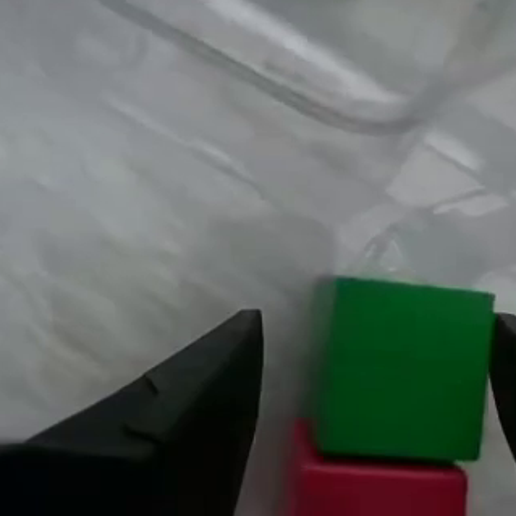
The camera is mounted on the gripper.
Q: Q: distance between the red cube seen at 356,495 and the green cube seen at 403,372? Measure in cm. Return JSON.
A: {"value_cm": 2.2}
Q: Looking at the picture, what's the actual width of the green cube seen at 403,372? Measure in cm. Return JSON.
A: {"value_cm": 3.0}
Q: How far does the camera sit from the red cube seen at 356,495? Measure in cm. Return JSON.
A: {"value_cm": 9.0}
